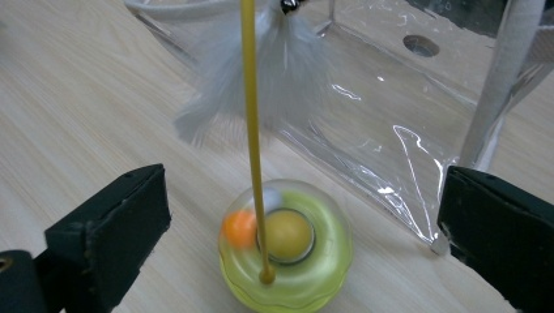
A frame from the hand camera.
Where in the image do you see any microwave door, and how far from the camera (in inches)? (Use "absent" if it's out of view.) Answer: absent
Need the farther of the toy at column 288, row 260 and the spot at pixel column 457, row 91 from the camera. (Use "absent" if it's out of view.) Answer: spot at pixel column 457, row 91
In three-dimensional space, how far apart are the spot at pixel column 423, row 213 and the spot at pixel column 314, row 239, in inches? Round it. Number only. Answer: 5
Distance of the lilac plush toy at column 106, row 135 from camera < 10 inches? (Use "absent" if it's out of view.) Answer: absent
